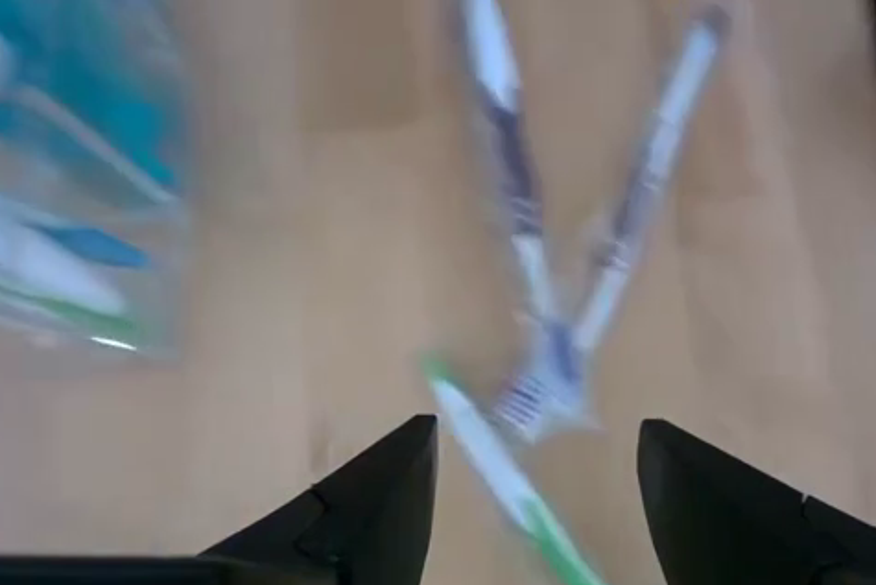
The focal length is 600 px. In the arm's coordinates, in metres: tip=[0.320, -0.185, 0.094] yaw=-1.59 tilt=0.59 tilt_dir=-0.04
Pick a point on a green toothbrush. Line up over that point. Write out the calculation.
Green toothbrush: at (520, 502)
Going straight down, the gripper lands at: (506, 462)
Offset right in the picture ≈ 0.005 m
Offset up in the picture ≈ -0.014 m
Picture right, in the arm's axes = (cos(yaw), sin(yaw)) = (cos(-1.59), sin(-1.59)) = (-0.019, -1.000)
Picture up, in the arm's axes = (-sin(yaw), cos(yaw)) = (1.000, -0.019)
Move = offset right × picture right + offset up × picture up = 0.005 × (-0.019, -1.000) + (-0.014) × (1.000, -0.019) = (-0.014, -0.005) m
New position = tip + move = (0.320, -0.185) + (-0.014, -0.005) = (0.306, -0.190) m
Distance to move = √((-0.014)² + (-0.005)²) = 0.015 m
Lined up before moving (within 0.02 m)? 0.015 < 0.02, so yes
